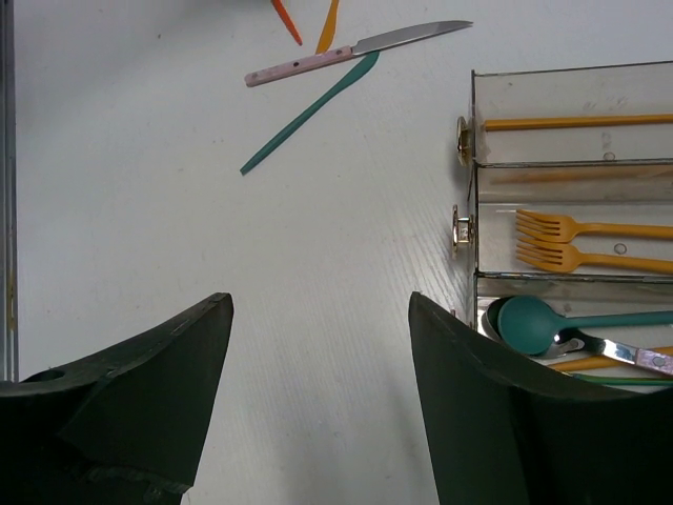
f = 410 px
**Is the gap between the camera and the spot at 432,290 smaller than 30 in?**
yes

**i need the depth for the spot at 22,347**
40.2 cm

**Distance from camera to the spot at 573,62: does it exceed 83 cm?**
no

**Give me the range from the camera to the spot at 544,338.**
28.9 cm

